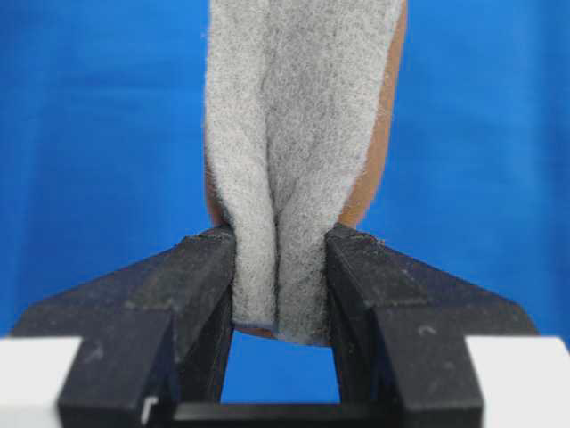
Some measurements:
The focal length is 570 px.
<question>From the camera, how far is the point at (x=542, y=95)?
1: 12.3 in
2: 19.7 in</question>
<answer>1: 12.3 in</answer>
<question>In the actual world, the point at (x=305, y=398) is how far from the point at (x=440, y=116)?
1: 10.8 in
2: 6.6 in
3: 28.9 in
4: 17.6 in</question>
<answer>2: 6.6 in</answer>
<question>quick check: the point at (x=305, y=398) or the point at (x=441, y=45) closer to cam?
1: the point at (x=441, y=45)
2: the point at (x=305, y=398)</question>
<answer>2: the point at (x=305, y=398)</answer>
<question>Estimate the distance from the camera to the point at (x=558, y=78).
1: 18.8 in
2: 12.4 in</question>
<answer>2: 12.4 in</answer>
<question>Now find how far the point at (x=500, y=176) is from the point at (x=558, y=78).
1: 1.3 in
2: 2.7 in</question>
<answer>2: 2.7 in</answer>
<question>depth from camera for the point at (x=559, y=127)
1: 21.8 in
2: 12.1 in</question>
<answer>2: 12.1 in</answer>
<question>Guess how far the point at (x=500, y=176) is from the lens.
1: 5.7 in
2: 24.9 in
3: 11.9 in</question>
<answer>3: 11.9 in</answer>
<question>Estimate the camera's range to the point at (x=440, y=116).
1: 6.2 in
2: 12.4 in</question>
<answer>2: 12.4 in</answer>
